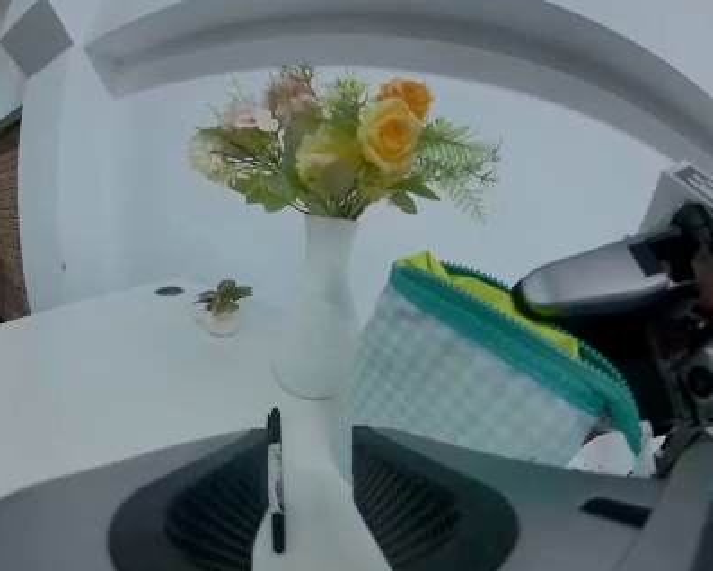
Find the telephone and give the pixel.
not found
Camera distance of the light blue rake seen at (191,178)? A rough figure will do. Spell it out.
no light blue rake in this image
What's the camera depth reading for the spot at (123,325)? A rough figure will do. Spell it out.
three hundred forty-one millimetres
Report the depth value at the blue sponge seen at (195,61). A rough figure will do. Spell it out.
not in this picture
